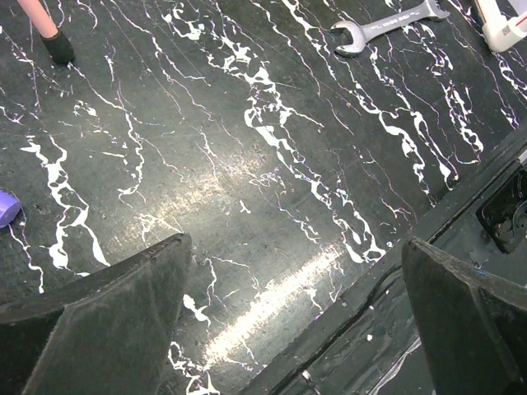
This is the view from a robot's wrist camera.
The wrench sits on which side of the fingers, left or right?
right

Estimate how much forward motion is left before the fingertips draw even with the wrench. Use cm.
39.0

